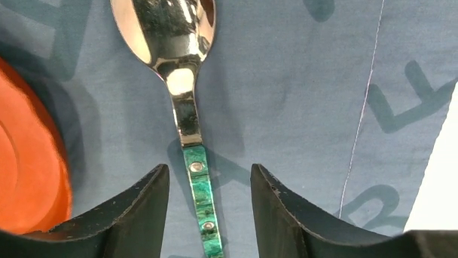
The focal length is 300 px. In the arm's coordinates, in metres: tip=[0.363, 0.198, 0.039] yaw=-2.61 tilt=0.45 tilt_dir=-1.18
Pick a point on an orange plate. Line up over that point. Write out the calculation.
Orange plate: pixel (23, 191)
Where the gripper would land: (208, 158)
Offset right in the image: about -0.104 m
Offset up in the image: about -0.020 m
Image right, in the arm's axes = (cos(yaw), sin(yaw)) = (cos(-2.61), sin(-2.61)) = (-0.862, -0.507)
Image up, in the arm's axes = (-sin(yaw), cos(yaw)) = (0.507, -0.862)
Move = offset right * image right + offset up * image up = -0.104 * (-0.862, -0.507) + (-0.020) * (0.507, -0.862) = (0.080, 0.070) m
Target = tip + move = (0.363, 0.198) + (0.080, 0.070) = (0.443, 0.268) m
Distance to move = sqrt(0.080^2 + 0.070^2) = 0.106 m
Lined up already (within 0.02 m)? 0.106 >= 0.02, so no
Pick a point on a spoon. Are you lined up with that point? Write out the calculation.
Spoon: pixel (162, 1)
Where the gripper would land: (208, 158)
Offset right in the image: about -0.019 m
Offset up in the image: about 0.077 m
Image right, in the arm's axes = (cos(yaw), sin(yaw)) = (cos(-2.61), sin(-2.61)) = (-0.862, -0.507)
Image up, in the arm's axes = (-sin(yaw), cos(yaw)) = (0.507, -0.862)
Move = offset right * image right + offset up * image up = -0.019 * (-0.862, -0.507) + 0.077 * (0.507, -0.862) = (0.055, -0.057) m
Target = tip + move = (0.363, 0.198) + (0.055, -0.057) = (0.418, 0.141) m
Distance to move = sqrt(0.055^2 + (-0.057)^2) = 0.079 m
Lined up (within 0.02 m)? 0.079 >= 0.02, so no
